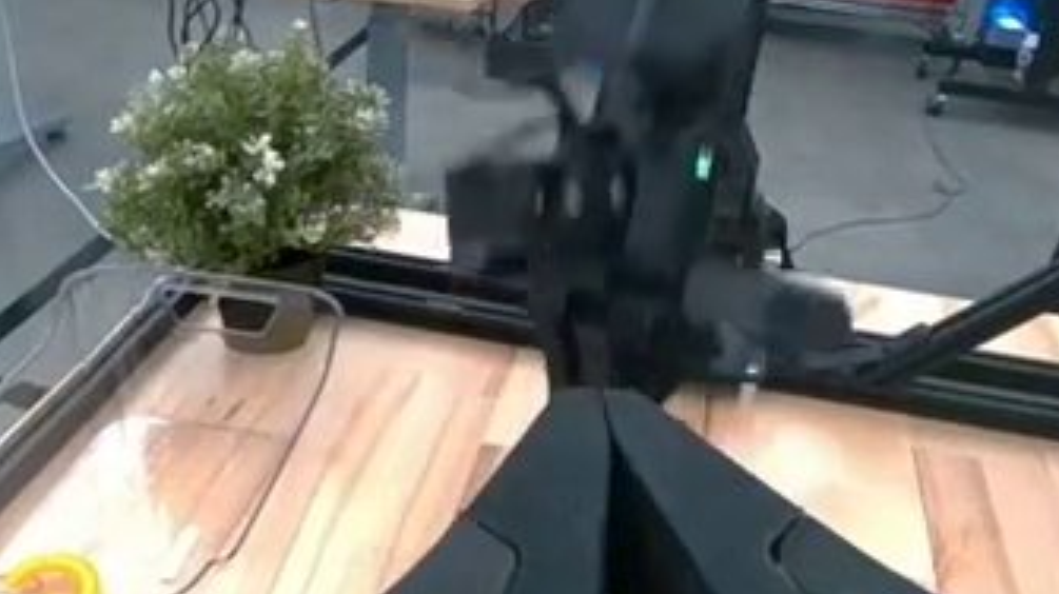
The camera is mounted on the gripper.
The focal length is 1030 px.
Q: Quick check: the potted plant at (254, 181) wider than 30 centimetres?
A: Nope.
